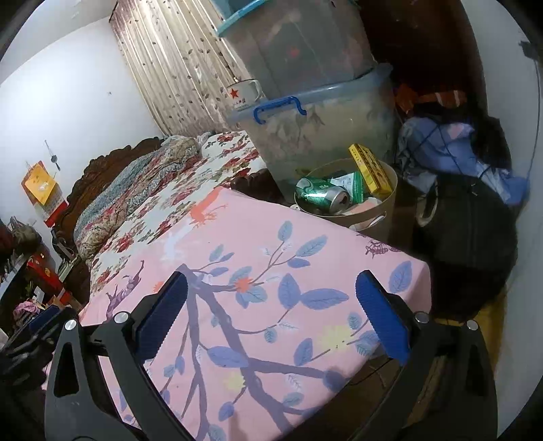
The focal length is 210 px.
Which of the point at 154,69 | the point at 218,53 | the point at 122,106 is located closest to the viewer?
the point at 218,53

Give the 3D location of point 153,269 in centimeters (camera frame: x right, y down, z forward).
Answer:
(-27.5, 12.0, 42.6)

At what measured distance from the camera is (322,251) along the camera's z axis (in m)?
0.273

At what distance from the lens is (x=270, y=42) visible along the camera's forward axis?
1.369 feet

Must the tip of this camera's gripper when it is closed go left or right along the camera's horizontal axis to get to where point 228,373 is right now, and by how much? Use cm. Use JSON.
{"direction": "left", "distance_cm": 4.8}

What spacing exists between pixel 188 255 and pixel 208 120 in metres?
1.594

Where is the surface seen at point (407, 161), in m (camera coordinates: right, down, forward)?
(0.474, -0.197, 0.601)

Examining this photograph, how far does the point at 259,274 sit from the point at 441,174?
2.161ft

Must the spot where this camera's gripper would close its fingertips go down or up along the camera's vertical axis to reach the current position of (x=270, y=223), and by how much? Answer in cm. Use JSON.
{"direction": "up", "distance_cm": 2.8}

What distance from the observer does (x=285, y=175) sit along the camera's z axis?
2.282 ft

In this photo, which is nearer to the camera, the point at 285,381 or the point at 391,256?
the point at 285,381

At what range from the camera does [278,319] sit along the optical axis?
0.221 metres

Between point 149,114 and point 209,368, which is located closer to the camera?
point 209,368

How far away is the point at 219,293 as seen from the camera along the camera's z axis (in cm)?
28.8

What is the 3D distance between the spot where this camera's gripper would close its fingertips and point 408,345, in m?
0.091

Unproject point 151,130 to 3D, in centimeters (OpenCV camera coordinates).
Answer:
(-147.6, -107.9, 210.8)

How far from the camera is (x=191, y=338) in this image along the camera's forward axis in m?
0.236

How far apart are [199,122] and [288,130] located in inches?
59.04

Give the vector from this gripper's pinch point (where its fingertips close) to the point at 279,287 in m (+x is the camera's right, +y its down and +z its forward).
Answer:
(0.009, 0.052, 0.128)

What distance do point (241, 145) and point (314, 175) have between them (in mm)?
907

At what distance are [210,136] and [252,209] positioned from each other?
1.492m

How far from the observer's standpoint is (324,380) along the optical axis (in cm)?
14.6

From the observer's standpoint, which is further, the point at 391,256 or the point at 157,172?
the point at 157,172

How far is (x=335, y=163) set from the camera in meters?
0.479

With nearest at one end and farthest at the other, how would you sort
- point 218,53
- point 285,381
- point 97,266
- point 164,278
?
point 285,381 < point 164,278 < point 97,266 < point 218,53

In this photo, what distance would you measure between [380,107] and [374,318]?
1.746 feet

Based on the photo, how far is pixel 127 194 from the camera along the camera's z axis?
1466 millimetres
